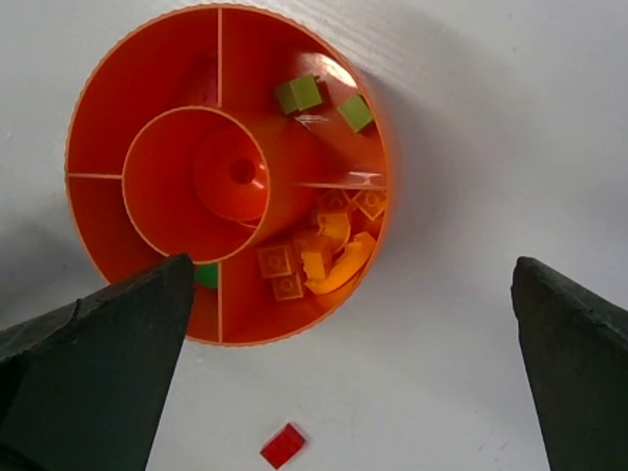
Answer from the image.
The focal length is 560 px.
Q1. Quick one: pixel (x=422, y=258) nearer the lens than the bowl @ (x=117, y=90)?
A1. No.

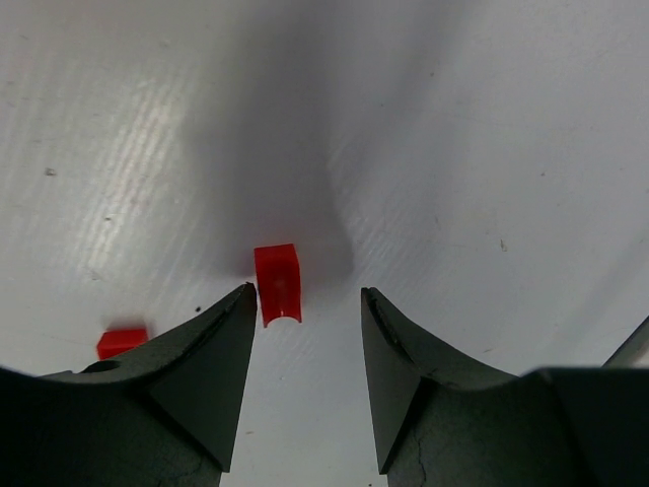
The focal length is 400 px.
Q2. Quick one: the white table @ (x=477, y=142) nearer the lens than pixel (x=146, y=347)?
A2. No.

